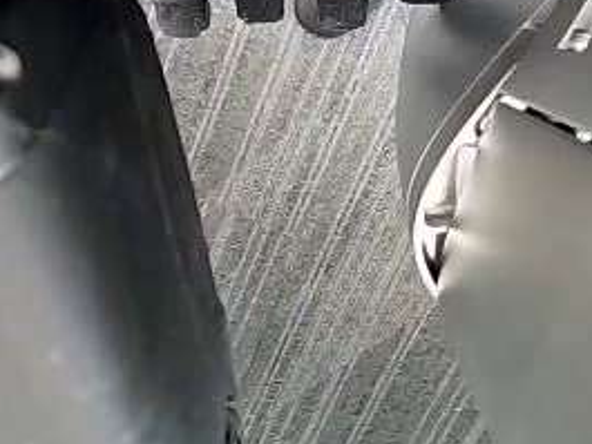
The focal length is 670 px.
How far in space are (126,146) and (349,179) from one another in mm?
636

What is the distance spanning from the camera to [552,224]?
10.8 centimetres

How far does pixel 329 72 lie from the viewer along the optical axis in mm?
650

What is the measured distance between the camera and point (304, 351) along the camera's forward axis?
31.23 inches

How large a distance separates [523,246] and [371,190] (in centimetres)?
58.2

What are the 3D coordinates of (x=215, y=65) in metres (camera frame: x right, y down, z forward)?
(-0.081, -0.155, 0.658)

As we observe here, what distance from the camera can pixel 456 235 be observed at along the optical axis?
140 mm

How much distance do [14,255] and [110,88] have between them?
17 millimetres

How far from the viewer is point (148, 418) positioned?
6.6cm

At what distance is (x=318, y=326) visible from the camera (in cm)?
77.6

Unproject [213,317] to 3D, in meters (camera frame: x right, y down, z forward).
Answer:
(-0.010, 0.011, 0.082)

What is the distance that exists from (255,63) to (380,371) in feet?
1.248

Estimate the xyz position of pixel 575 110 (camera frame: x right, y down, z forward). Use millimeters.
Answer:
(45, -18, 109)

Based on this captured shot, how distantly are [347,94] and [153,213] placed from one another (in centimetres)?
60.8

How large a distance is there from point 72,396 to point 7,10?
0.032 m

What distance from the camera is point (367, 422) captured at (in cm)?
83.0

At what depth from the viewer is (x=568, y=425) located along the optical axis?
0.336ft

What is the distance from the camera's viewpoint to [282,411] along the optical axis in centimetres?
83.8
